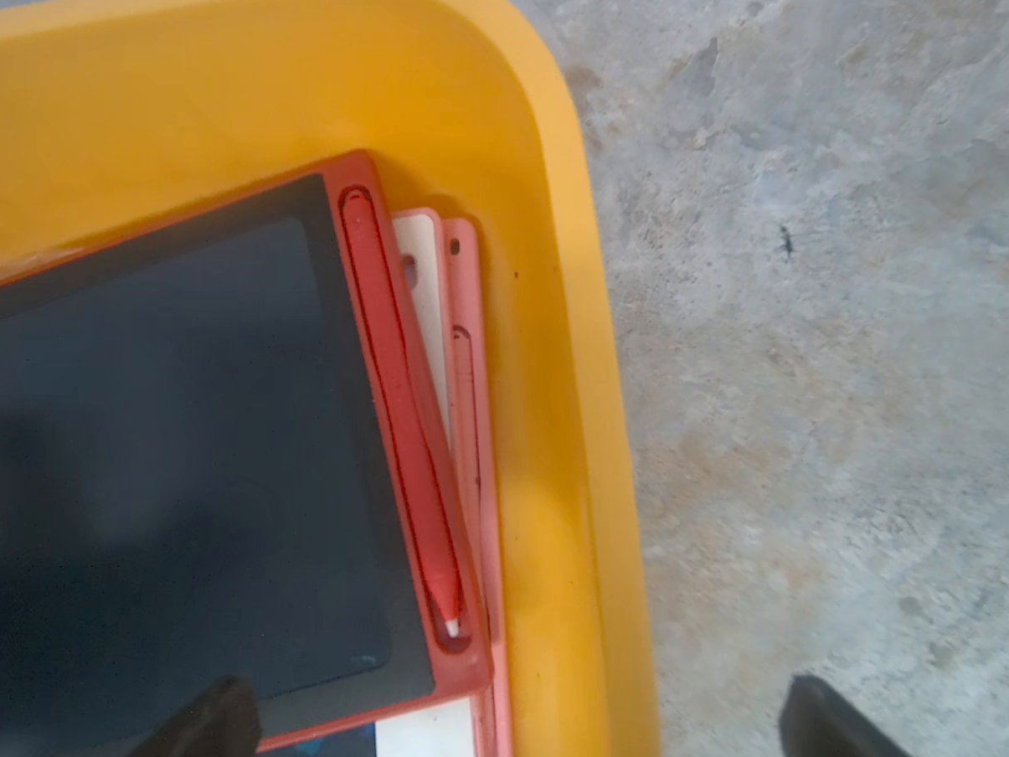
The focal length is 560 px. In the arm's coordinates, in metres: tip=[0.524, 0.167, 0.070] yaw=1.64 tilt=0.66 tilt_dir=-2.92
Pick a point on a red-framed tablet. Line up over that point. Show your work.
Red-framed tablet: pixel (110, 482)
Spot straight below the gripper: (556, 639)
Offset right in the picture ≈ -0.115 m
Offset up in the picture ≈ 0.036 m
Picture right, in the arm's axes = (cos(yaw), sin(yaw)) = (cos(1.64), sin(1.64)) = (-0.069, 0.998)
Picture up, in the arm's axes = (-sin(yaw), cos(yaw)) = (-0.998, -0.069)
Move = offset right * picture right + offset up * picture up = -0.115 * (-0.069, 0.998) + 0.036 * (-0.998, -0.069) = (-0.028, -0.117) m
New position = tip + move = (0.524, 0.167) + (-0.028, -0.117) = (0.496, 0.050) m
Length of the move = sqrt((-0.028)^2 + (-0.117)^2) = 0.120 m
Lined up before moving (within 0.02 m)? 0.120 >= 0.02, so no
